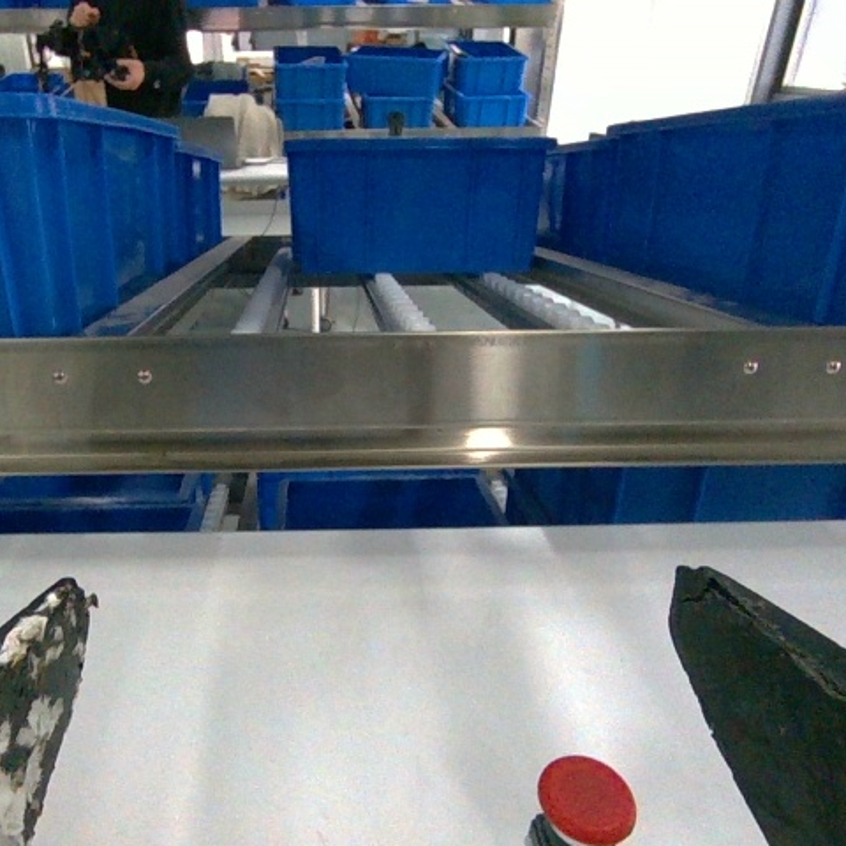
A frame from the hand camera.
**Question:** Would the red button remain out ahead of the end effector after it moves 4.5cm forward?
**Answer:** Yes.

**Question:** The red button relative to the end effector axis, up/down, as seen from the wrist camera? Answer in cm. Positive means down.
**Answer:** +19.3

**Question:** how much left or right till im lined up with the red button
Answer in cm. Count right as positive.
**Answer:** +9.6

